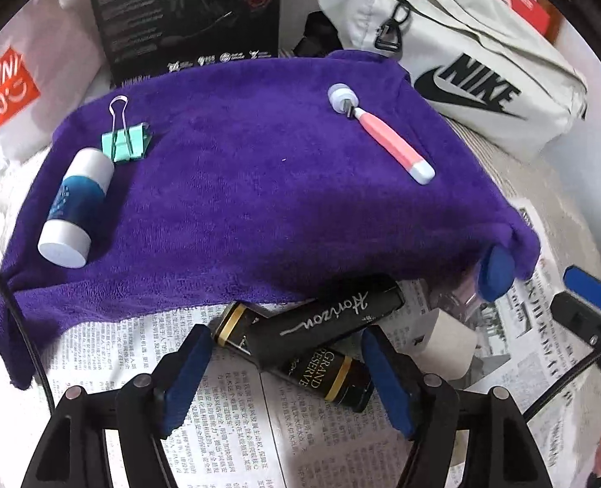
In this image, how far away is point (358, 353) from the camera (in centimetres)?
11.7

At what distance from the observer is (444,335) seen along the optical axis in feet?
0.32

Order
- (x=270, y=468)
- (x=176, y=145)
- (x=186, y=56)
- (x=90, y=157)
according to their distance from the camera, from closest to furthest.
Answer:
(x=270, y=468) → (x=90, y=157) → (x=176, y=145) → (x=186, y=56)

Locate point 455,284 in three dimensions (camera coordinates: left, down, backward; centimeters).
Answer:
(-9.2, 2.2, -13.0)

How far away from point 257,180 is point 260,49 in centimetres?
21.6

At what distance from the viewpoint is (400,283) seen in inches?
5.37

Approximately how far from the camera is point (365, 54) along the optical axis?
0.21m

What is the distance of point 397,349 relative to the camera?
120 mm

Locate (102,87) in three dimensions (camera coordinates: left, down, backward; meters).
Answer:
(0.242, -0.205, -0.204)

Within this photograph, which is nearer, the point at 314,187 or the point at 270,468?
the point at 270,468

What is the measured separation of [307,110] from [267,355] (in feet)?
0.64

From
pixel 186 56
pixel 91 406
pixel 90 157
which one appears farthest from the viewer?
pixel 186 56

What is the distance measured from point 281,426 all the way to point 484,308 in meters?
0.14

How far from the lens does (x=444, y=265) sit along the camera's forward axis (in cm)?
12.6

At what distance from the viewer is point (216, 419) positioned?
9.5 cm

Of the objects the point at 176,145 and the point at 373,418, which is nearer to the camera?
the point at 373,418

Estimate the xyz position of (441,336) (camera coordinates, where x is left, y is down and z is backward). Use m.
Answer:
(-0.064, 0.040, -0.098)

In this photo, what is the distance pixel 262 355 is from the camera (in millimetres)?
94

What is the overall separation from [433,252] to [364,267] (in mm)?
37

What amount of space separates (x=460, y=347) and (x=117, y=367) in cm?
17.4

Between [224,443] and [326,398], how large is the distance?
5.4 centimetres

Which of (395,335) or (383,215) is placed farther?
(383,215)

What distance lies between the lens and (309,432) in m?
0.10
